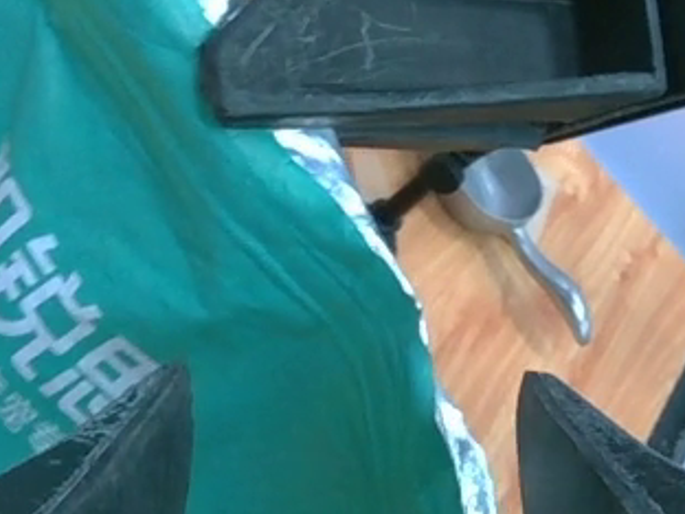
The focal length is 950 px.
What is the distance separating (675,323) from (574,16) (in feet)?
2.141

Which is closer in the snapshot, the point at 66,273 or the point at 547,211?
the point at 66,273

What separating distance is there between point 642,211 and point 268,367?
71.4 centimetres

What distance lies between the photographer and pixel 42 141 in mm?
163

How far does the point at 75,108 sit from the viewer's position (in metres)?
0.160

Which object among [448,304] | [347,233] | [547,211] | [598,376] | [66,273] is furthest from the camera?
[547,211]

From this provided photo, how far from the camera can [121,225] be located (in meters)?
0.160

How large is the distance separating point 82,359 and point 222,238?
0.128 ft

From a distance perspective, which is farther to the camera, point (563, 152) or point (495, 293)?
point (563, 152)

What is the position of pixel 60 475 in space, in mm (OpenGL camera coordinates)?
(-29, -22, -97)

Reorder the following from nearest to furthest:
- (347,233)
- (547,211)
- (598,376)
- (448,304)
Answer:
(347,233) < (448,304) < (598,376) < (547,211)

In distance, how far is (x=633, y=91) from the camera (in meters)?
0.166

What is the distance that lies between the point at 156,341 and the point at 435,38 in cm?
6.9

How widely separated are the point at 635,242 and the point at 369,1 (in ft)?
2.248

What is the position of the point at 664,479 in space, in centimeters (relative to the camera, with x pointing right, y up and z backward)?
(3.4, -2.3, -9.8)

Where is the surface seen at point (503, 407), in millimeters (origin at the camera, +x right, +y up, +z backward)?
(110, -102, -640)

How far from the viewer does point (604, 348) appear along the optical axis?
0.719m

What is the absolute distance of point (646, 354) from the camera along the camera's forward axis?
0.742 metres

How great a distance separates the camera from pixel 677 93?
170mm

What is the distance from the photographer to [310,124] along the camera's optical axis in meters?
0.149

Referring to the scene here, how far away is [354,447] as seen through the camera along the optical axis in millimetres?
155

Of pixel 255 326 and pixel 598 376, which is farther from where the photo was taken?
pixel 598 376

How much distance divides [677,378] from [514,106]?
644mm
